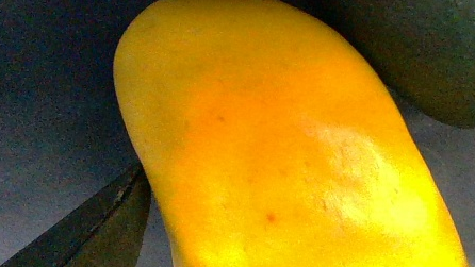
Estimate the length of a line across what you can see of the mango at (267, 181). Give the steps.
Real size ≈ 5.1 cm
Edges: (162, 215), (410, 136)
Apparent size = √((410 - 162)² + (215 - 136)²) = 260 px
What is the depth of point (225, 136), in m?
0.08
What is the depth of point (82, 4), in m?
0.12
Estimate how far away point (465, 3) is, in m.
0.08
